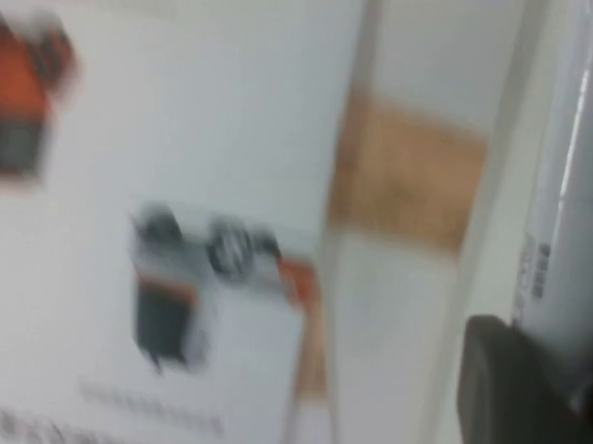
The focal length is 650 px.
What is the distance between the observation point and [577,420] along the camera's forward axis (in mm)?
79

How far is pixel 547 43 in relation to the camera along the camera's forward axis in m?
0.254

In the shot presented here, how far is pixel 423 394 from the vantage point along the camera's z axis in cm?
24.6

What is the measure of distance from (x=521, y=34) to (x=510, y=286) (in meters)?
0.097

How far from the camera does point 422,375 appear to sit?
0.246m

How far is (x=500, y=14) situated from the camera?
0.250m

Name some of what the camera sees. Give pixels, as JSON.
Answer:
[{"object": "white barrel", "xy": [581, 189]}]

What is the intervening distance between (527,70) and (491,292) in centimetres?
8.7

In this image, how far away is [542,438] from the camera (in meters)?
0.075

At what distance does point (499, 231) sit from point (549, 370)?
0.535ft

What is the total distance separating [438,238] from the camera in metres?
0.251

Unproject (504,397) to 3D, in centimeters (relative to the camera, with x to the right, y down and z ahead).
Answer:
(2.7, 2.3, 8.6)

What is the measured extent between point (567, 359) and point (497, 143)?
157mm

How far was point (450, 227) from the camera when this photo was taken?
250mm

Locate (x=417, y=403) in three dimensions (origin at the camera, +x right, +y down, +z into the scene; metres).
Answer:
(0.046, 0.069, 0.246)
